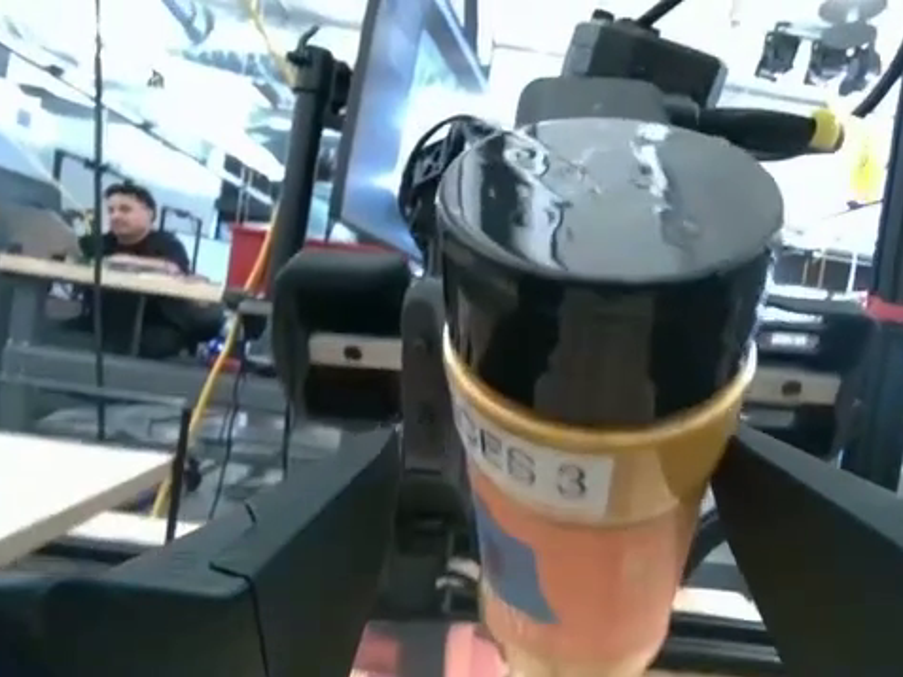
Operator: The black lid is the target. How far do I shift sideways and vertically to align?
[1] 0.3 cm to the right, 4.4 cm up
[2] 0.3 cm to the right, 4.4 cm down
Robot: [1]
